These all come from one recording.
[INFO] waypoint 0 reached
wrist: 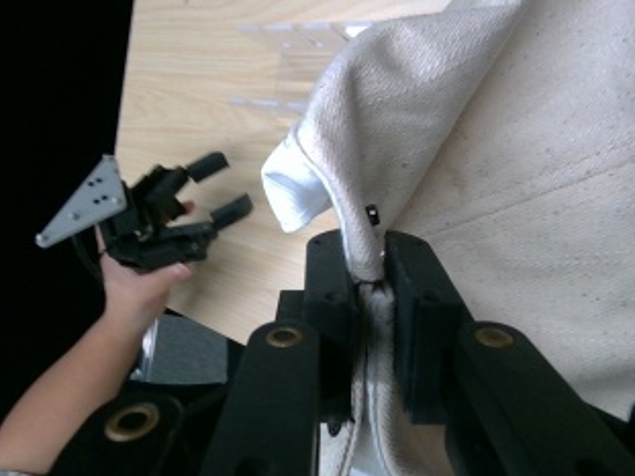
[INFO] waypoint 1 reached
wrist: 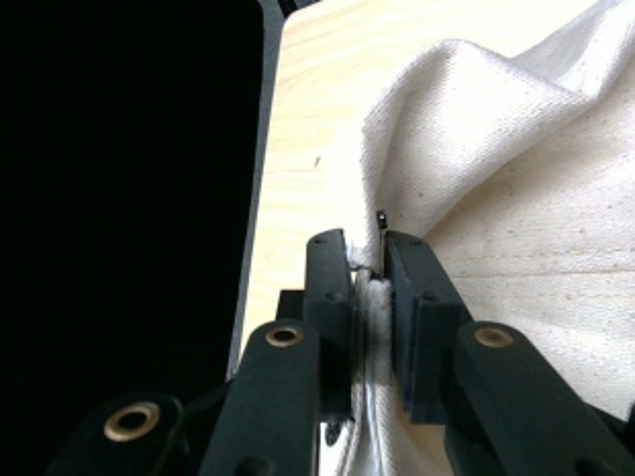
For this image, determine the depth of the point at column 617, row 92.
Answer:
158 mm
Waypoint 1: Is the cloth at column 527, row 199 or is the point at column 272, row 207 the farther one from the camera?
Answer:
the point at column 272, row 207
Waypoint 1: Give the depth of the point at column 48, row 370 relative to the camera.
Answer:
665 mm
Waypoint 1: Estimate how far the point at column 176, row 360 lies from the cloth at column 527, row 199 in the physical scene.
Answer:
723 mm
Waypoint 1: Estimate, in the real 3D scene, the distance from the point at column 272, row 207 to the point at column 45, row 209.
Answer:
339 mm
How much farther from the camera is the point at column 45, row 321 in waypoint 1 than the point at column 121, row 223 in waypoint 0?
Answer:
271 mm
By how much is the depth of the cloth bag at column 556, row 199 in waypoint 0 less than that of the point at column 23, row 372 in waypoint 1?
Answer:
477 mm
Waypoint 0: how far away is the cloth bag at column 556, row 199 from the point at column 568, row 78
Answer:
46 mm
